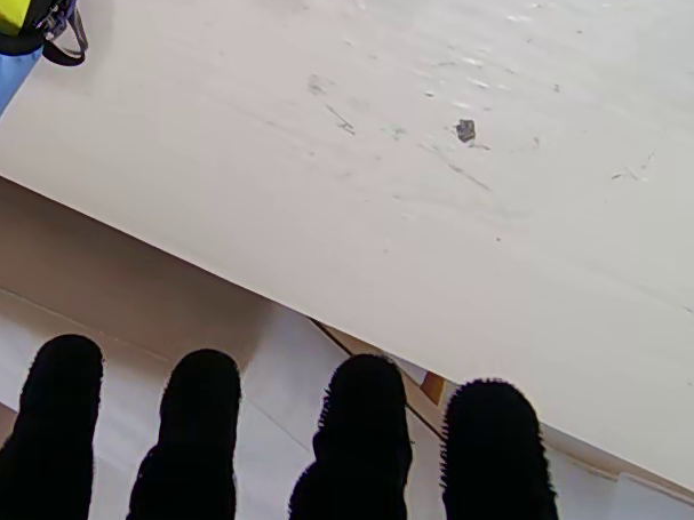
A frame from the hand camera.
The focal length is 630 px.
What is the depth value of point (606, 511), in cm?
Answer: 64.9
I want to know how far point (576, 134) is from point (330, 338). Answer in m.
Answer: 0.347
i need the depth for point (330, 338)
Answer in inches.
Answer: 22.9
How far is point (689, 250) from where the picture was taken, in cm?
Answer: 31.4
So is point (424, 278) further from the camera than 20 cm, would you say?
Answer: Yes
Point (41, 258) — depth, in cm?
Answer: 50.5
